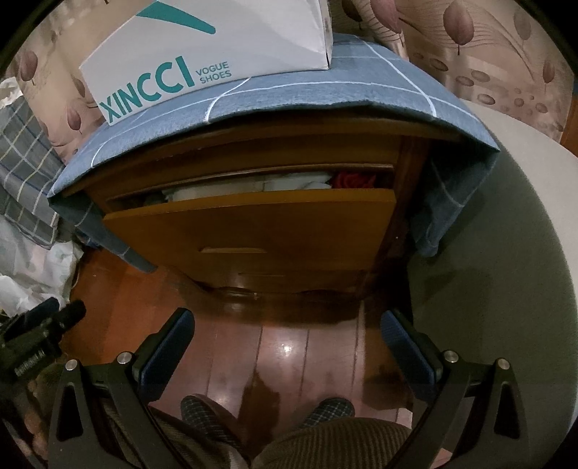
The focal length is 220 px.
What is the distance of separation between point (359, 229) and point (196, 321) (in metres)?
0.489

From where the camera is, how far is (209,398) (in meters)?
0.417

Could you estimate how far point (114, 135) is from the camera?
14.4 cm

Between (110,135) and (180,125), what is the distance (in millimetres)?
138

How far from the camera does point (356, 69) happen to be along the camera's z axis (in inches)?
4.90

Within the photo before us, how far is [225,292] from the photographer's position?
0.559 metres

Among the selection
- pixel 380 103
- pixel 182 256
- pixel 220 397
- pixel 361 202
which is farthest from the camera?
pixel 220 397

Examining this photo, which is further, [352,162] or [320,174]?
[320,174]

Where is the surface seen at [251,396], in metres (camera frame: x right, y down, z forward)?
(-0.082, 0.341, 0.413)

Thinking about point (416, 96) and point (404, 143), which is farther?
point (404, 143)

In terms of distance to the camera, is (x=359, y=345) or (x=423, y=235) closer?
(x=423, y=235)

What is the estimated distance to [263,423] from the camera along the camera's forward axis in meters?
0.375

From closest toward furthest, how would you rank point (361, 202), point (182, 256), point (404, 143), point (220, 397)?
point (404, 143) → point (361, 202) → point (182, 256) → point (220, 397)

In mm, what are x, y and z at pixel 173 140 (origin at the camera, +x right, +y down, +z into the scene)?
(-82, -74, 132)

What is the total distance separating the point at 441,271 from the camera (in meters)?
0.263

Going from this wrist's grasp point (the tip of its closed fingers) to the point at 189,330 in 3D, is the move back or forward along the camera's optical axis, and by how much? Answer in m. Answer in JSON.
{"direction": "back", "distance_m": 0.032}

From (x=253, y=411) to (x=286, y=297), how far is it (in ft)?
0.946

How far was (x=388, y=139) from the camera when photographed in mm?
150

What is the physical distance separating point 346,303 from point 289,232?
1.097ft

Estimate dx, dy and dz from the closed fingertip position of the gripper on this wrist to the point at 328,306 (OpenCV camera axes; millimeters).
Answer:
(92, 108, 372)

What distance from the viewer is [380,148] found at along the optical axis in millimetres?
161

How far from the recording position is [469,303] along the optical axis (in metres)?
0.190

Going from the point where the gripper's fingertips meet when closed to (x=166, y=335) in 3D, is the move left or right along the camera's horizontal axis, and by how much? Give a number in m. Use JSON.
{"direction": "left", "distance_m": 0.052}

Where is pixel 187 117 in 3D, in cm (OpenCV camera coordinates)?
(-5.8, -7.4, 10.5)

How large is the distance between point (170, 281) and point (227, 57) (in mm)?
650

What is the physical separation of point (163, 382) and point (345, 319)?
0.464 metres

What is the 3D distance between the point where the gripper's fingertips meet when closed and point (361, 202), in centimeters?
10.7
